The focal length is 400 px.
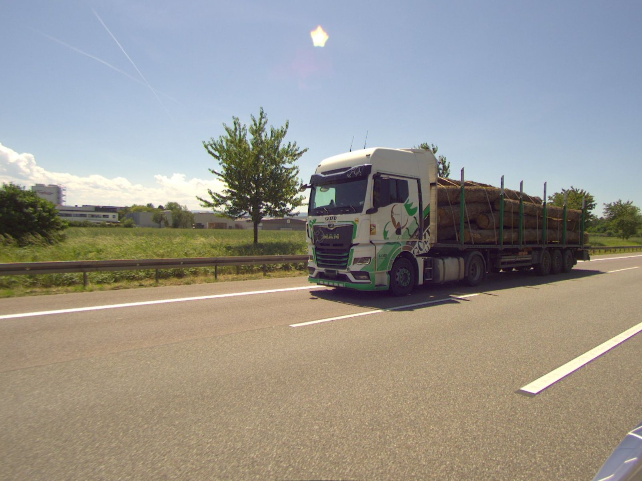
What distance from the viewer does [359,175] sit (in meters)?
10.00

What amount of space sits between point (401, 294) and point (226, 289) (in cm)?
478

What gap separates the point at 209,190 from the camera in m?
19.2

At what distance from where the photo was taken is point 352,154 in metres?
10.7

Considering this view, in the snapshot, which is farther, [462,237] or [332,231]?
[462,237]

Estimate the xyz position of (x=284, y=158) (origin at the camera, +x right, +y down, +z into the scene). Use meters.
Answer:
(-2.03, -4.39, 22.11)

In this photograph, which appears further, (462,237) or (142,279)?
(142,279)

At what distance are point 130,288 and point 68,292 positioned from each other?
1458 millimetres

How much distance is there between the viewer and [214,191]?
67.5 ft

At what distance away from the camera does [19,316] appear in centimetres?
770

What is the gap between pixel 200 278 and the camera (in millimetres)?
13640

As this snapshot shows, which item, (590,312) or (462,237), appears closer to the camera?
(590,312)

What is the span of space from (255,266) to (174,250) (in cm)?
333

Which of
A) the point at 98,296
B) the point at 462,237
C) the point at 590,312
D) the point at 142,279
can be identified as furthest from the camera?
the point at 142,279

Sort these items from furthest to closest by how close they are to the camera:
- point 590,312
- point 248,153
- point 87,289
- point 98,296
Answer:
1. point 248,153
2. point 87,289
3. point 98,296
4. point 590,312

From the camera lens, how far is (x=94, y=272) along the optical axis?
13130mm

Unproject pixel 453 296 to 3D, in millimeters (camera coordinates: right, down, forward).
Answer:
(3308, 1357, 9968)

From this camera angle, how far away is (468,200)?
1312 centimetres

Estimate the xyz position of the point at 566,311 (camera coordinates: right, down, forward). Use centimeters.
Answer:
(493, 138, 801)

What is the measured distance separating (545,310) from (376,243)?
384cm

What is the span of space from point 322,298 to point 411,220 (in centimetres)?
309

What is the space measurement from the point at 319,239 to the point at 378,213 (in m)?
2.22

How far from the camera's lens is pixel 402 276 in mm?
10204
